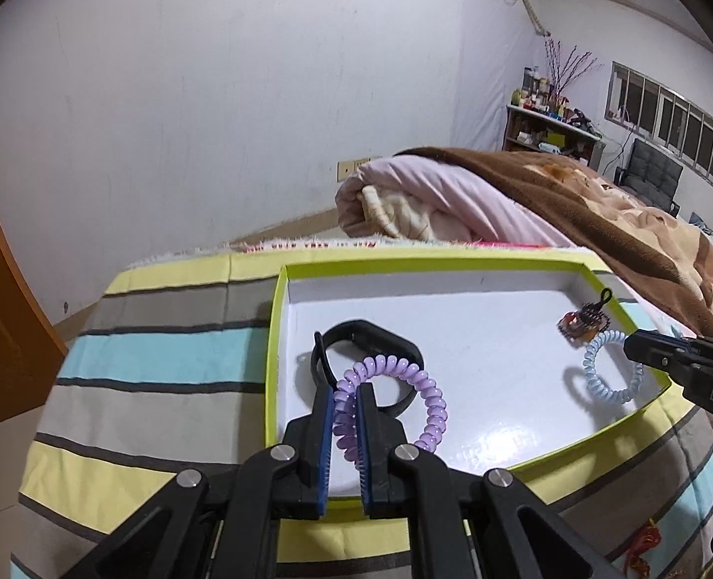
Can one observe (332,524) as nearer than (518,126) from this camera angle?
Yes

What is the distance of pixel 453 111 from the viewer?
1.484m

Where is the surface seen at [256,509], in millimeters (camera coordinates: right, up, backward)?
(-21, -46, -50)

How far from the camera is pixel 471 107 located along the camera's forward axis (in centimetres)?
155.8

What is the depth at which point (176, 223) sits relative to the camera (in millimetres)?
934

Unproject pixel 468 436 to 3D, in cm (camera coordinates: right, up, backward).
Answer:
(6.2, -7.8, -14.4)

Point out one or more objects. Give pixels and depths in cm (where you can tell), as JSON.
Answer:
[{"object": "blue tie", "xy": [611, 370]}, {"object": "lime-rimmed white tray", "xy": [275, 320], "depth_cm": 16.9}, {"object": "black wristband", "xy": [372, 340], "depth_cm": 17.3}, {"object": "striped cloth", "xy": [148, 360], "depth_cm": 17.0}, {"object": "purple coil hair tie", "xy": [427, 394]}]

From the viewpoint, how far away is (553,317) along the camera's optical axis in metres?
0.222

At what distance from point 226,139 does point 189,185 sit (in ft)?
0.670

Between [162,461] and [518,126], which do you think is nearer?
[162,461]

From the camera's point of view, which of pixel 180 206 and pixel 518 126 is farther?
pixel 518 126

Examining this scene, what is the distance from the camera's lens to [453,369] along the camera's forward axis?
0.590ft

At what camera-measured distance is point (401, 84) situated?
119.1 cm

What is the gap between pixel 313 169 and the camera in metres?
1.183

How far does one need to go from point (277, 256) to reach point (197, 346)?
0.113 metres

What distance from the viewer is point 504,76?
1575mm

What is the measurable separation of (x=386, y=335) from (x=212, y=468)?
0.121m

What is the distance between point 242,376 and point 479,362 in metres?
0.150
